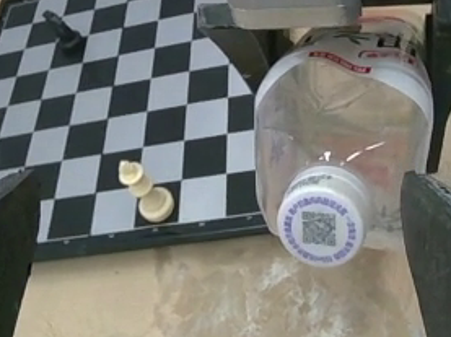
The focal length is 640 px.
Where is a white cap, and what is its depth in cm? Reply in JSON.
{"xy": [324, 210], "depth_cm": 20.4}
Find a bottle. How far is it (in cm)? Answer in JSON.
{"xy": [345, 105], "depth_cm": 24.7}
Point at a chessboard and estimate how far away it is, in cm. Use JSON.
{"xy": [150, 93], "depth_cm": 54.3}
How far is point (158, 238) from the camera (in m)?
0.455
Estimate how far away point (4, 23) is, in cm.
66.4
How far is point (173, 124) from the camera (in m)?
0.515
